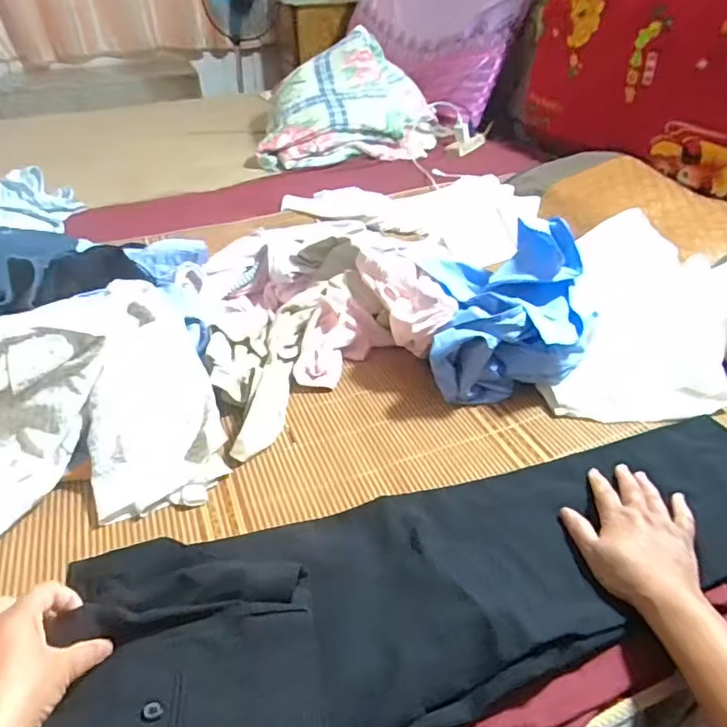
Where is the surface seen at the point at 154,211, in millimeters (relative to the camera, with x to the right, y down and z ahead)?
(-481, -350, 1292)

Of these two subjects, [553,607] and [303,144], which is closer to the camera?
[553,607]

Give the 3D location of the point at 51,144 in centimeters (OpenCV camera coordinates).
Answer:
(-100.7, -70.5, 181.0)

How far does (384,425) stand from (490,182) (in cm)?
78.9

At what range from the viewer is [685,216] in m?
0.995

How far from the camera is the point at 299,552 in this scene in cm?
53.0

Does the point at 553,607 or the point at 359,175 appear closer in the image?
the point at 553,607

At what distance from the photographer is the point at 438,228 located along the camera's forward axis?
3.904 ft

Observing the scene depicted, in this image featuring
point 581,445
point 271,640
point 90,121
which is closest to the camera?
point 271,640

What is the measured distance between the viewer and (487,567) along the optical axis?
1.710ft

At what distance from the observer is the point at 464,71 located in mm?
1763

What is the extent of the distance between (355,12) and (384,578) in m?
2.603

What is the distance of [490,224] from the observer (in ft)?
3.853

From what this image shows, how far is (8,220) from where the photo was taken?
1156 millimetres

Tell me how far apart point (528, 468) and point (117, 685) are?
45.5 cm

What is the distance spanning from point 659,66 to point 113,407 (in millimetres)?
1248

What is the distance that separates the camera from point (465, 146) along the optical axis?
5.313 ft

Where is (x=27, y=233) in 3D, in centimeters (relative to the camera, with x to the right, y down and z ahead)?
(-54.1, -20.9, 90.4)

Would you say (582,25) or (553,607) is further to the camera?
(582,25)

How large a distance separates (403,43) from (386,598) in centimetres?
209.0

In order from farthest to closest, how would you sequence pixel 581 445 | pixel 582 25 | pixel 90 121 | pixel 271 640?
pixel 90 121
pixel 582 25
pixel 581 445
pixel 271 640

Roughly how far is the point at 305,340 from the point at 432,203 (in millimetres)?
634

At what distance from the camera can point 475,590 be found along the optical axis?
1.596 feet
